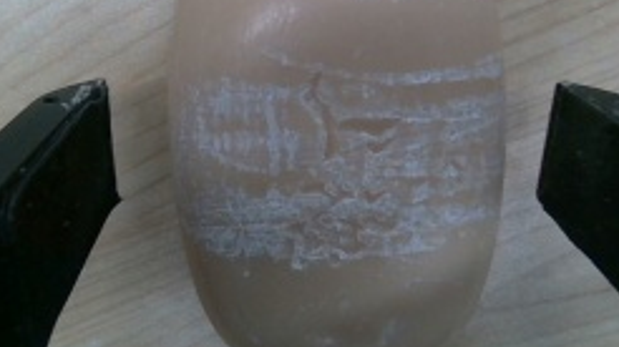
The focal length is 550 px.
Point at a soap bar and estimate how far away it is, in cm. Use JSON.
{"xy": [338, 129], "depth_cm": 7.4}
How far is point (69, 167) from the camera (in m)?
0.076
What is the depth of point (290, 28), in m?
0.072
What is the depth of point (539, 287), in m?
0.116
